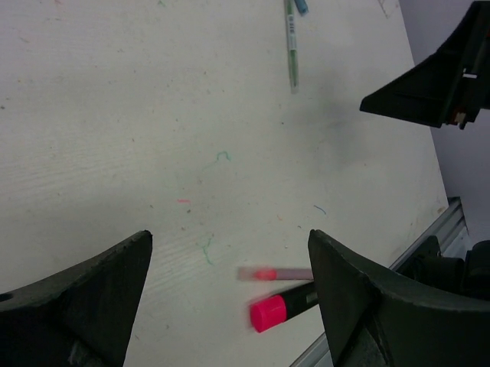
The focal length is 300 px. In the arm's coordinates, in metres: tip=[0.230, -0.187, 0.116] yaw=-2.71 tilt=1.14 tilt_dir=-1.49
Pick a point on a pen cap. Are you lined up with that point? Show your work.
Pen cap: at (268, 313)
Spot straight below the gripper: (153, 236)
Error right in the image ≈ 0.109 m
Error up in the image ≈ -0.070 m
Image right, in the arm's axes = (cos(yaw), sin(yaw)) = (cos(-2.71), sin(-2.71)) = (-0.908, -0.418)
Image up, in the arm's axes = (-sin(yaw), cos(yaw)) = (0.418, -0.908)
Move = error right × image right + error up × image up = 0.109 × (-0.908, -0.418) + (-0.070) × (0.418, -0.908) = (-0.128, 0.018) m
Goal = tip + move = (0.230, -0.187) + (-0.128, 0.018) = (0.102, -0.169) m
Length of the move = √((-0.128)² + 0.018²) = 0.129 m
Lined up (within 0.02 m)? 0.129 ≥ 0.02, so no
